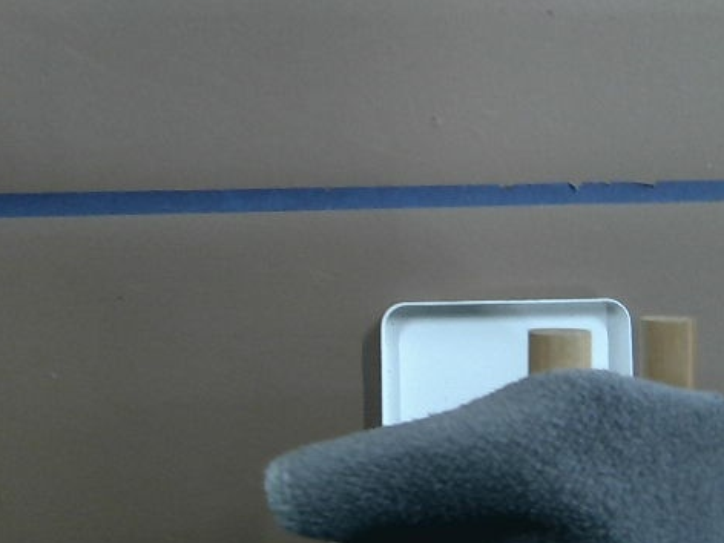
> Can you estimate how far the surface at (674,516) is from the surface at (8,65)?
29.2 cm
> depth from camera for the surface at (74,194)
29.9 cm
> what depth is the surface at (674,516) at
16.0 cm
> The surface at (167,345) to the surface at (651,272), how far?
20.8 cm
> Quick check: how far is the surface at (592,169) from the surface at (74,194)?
21.9 cm
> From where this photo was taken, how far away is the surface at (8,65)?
29.9 cm
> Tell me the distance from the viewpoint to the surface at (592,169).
30.7 cm
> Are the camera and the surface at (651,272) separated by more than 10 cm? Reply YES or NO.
YES
